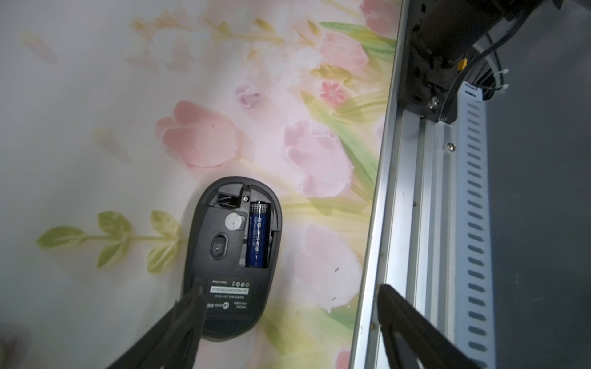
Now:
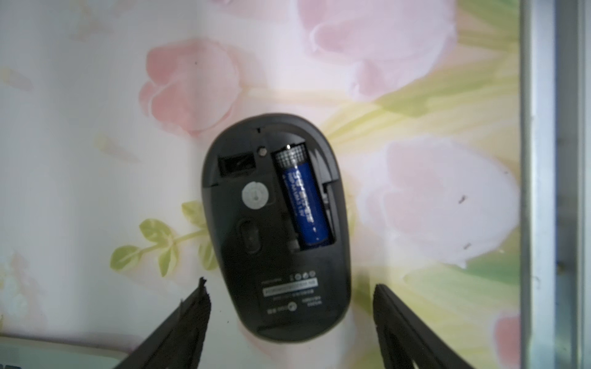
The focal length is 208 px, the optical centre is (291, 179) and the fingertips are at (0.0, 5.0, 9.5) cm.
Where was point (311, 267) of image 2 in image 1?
[247, 280]
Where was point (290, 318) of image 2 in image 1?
[220, 314]
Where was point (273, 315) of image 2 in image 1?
[210, 309]
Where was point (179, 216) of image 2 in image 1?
[145, 219]
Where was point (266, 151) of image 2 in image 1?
[247, 199]
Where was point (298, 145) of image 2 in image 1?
[265, 203]
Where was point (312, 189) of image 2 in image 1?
[264, 231]
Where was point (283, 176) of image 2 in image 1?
[250, 217]
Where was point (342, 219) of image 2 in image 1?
[275, 255]
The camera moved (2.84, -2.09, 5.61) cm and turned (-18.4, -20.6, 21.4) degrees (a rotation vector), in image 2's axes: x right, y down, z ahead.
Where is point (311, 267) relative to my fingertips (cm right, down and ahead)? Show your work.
Match in image 1: (247, 280)
Lens distortion: small
With the camera's turn undone = (247, 280) rotated by (18.4, 20.6, -21.4) degrees = (347, 203)
Disparity in y = 203 - 267 = -64 px
Pixels from centre = 203 - 179 = 24 px
Depth = (focal length × move down - pixels from centre × move ahead) / disparity = (208 × (-2.09) - 24 × 5.61) / (-64) = (-434.72 - 134.64) / (-64) = -569.36 / (-64) = 8.9 cm
Right of the camera ≈ 0.8 cm
Down from the camera ≈ 3.6 cm
From the fingertips = (right, down, depth) - fingertips = (0.8, 3.6, 8.9) - (0.0, 5.0, 9.5) = (0.8, -1.4, -0.6) cm
Between the fingers? maybe
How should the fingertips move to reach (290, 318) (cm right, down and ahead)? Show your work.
Match in image 1: (220, 314)
Lens distortion: small
With the camera's turn undone = (220, 314) rotated by (18.4, 20.6, -21.4) degrees = (335, 233)
Disparity in y = 233 - 318 = -85 px
Pixels from centre = 233 - 179 = 54 px
Depth = (focal length × move down - pixels from centre × move ahead) / disparity = (208 × (-2.09) - 54 × 5.61) / (-85) = (-434.72 - 302.94) / (-85) = -737.66 / (-85) = 8.7 cm
Right of the camera ≈ -0.1 cm
Down from the camera ≈ 5.5 cm
From the fingertips = (right, down, depth) - fingertips = (-0.1, 5.5, 8.7) - (0.0, 5.0, 9.5) = (-0.1, 0.5, -0.8) cm
Between the fingers? yes
